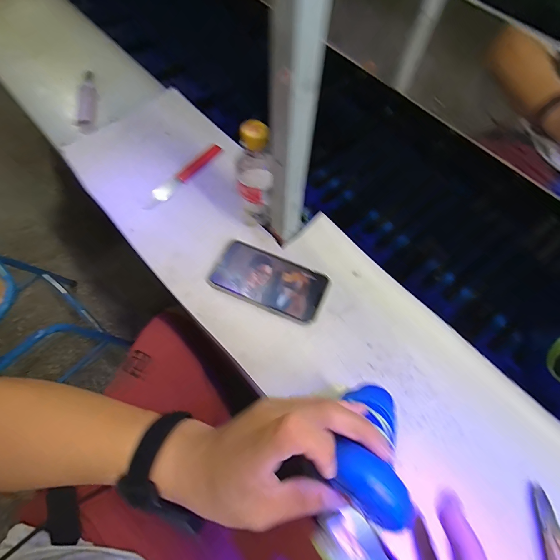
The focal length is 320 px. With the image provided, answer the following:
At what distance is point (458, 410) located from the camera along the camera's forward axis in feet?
1.309

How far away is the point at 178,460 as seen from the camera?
0.242 metres

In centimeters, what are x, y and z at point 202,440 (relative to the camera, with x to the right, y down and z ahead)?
(-6.1, 12.7, 25.3)

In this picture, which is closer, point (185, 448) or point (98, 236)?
point (185, 448)

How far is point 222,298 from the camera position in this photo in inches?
17.63

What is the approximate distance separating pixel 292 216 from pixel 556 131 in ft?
1.326

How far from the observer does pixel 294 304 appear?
44.5 cm

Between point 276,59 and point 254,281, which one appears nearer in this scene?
point 276,59

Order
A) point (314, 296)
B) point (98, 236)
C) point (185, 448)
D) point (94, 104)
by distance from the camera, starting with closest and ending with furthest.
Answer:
point (185, 448) → point (314, 296) → point (94, 104) → point (98, 236)

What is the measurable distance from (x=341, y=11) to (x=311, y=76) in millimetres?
122

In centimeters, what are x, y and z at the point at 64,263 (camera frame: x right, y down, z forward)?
(-87.5, -6.7, 132.9)

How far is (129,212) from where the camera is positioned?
0.505m

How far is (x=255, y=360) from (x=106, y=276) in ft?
3.256

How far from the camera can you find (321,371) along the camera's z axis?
0.417m

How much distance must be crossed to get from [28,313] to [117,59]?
0.927 metres

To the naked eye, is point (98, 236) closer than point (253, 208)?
No

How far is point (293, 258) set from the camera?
0.482m

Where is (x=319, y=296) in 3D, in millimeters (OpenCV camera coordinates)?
(56, 23, 450)

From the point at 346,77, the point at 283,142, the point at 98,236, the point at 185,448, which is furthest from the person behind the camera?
the point at 98,236

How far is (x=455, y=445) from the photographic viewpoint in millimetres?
379

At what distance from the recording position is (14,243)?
1404 millimetres

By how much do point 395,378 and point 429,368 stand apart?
0.048m

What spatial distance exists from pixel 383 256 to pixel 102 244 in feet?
3.858
